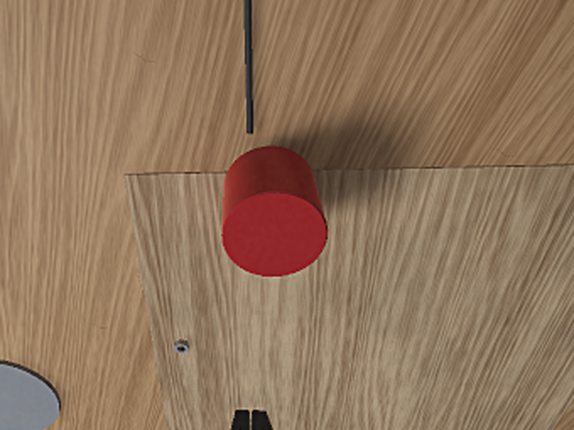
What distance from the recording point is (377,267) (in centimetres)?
32.6

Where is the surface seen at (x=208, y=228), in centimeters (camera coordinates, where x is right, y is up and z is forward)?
(-5.1, -0.9, 29.7)

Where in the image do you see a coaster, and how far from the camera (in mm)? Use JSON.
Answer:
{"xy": [2, 395], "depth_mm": 367}

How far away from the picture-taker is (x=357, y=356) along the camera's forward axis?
373 mm

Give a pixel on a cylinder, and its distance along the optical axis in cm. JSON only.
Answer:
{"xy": [272, 213], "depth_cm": 23.4}

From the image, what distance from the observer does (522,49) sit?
258mm

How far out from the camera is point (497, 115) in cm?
27.6

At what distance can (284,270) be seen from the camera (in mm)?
254

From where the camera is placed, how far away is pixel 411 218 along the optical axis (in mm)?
306

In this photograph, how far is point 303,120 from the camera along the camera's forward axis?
0.266m

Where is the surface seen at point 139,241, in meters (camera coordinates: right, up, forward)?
(-0.096, -0.018, 0.298)

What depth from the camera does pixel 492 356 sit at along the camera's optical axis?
15.09 inches
